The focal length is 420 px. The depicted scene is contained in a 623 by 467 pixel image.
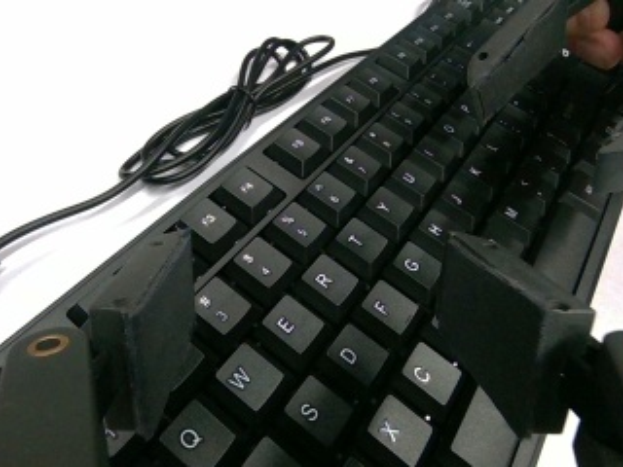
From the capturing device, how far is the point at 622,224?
0.646 feet

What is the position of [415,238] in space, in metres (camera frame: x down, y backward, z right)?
(0.002, -0.147, 0.035)

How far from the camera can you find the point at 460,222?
155 millimetres

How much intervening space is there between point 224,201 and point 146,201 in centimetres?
3.8

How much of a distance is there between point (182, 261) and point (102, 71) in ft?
0.525

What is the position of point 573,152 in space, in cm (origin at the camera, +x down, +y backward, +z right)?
(-3.6, -19.6, 11.6)

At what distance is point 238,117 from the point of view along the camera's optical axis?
0.586 ft

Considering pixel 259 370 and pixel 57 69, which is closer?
pixel 259 370

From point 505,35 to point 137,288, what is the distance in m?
0.128

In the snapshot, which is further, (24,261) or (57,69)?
(57,69)

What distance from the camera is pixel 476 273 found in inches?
3.12

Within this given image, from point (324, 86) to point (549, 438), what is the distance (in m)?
0.174

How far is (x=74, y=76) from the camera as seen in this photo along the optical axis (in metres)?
0.192

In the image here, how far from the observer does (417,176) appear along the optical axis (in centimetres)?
16.3

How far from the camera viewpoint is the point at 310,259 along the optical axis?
13.7 cm

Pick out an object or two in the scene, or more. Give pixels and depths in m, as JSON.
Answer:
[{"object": "letter keys", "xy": [355, 242], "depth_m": 0.140}]

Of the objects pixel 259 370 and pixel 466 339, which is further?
pixel 259 370

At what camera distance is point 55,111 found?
177 mm
